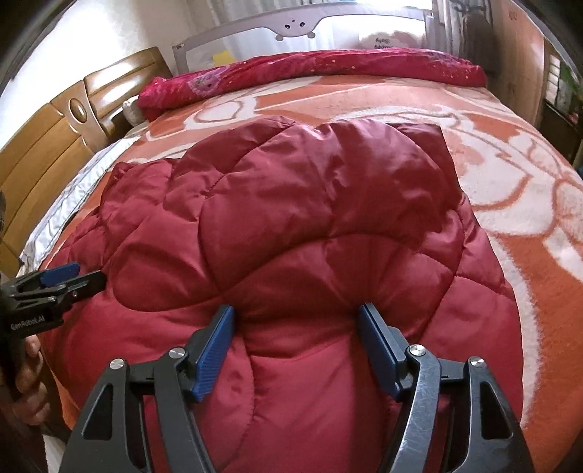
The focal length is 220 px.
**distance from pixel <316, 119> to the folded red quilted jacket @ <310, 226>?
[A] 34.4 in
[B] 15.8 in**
B

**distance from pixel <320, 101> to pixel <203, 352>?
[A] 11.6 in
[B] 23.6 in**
B

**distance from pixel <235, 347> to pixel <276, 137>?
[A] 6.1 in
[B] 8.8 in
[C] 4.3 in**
A

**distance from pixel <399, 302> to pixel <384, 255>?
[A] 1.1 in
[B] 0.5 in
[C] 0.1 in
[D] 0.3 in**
A

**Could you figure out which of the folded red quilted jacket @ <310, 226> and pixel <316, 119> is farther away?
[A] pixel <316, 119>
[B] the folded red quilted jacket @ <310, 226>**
A

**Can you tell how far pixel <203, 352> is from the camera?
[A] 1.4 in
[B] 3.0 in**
B

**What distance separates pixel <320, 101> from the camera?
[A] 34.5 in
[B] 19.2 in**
B

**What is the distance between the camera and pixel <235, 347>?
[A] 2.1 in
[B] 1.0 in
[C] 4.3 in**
C

